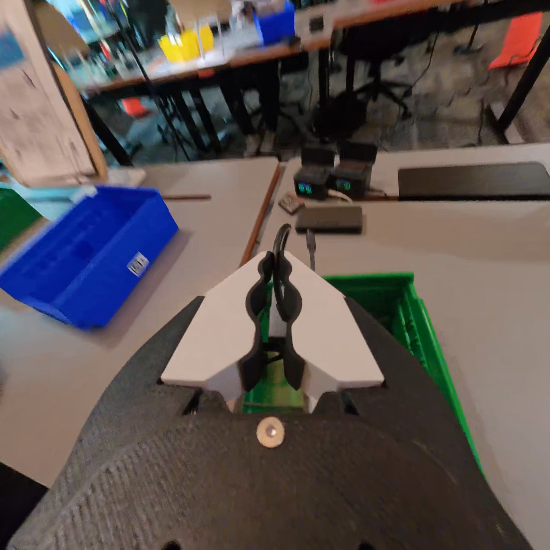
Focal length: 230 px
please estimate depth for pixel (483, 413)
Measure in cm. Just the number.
26.9
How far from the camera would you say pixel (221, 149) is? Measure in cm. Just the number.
229.1
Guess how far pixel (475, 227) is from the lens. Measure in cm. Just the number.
40.6
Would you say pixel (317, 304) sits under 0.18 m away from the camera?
Yes
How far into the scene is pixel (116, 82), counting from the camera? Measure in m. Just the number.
1.556
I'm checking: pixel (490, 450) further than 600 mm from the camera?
No
